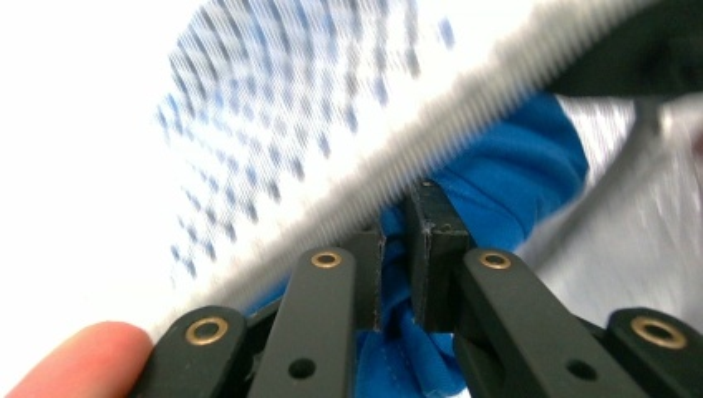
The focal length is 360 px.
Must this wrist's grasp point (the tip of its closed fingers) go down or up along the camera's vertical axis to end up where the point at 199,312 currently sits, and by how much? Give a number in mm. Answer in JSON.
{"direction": "down", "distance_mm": 19}

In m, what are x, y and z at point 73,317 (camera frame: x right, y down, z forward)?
(-0.095, 0.040, 0.122)

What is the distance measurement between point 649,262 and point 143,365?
0.210m

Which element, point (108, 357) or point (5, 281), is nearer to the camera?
point (108, 357)

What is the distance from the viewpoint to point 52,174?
14.9 centimetres

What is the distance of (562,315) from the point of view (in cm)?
5.8

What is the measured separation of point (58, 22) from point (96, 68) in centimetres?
4.5

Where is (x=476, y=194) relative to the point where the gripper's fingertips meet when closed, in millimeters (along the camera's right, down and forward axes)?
(31, -3, 5)

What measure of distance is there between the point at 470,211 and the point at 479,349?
0.054 meters

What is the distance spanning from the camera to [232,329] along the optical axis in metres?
0.061

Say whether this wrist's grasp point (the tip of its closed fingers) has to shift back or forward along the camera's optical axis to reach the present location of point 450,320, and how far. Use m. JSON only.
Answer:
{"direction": "back", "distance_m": 0.029}

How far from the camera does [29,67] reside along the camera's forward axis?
6.95 inches

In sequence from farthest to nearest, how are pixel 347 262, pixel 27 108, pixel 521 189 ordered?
1. pixel 27 108
2. pixel 521 189
3. pixel 347 262

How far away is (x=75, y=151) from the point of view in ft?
0.515

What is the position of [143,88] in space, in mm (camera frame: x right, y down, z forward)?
(-104, -55, 178)

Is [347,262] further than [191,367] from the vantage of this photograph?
Yes

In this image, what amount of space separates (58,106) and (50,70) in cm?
2.7

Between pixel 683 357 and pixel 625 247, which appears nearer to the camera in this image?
pixel 683 357

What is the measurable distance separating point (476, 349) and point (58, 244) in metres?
0.150

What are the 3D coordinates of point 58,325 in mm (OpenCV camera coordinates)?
(-98, 43, 120)

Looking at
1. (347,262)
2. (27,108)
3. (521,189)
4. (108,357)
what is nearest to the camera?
(108,357)

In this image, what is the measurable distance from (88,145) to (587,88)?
0.187 m

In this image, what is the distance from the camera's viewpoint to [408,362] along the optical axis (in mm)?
101

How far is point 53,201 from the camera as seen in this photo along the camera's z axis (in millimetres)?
144

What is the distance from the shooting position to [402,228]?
0.334ft

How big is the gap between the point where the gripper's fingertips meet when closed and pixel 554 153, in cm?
5.7

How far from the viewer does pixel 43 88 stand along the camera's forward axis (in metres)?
0.171
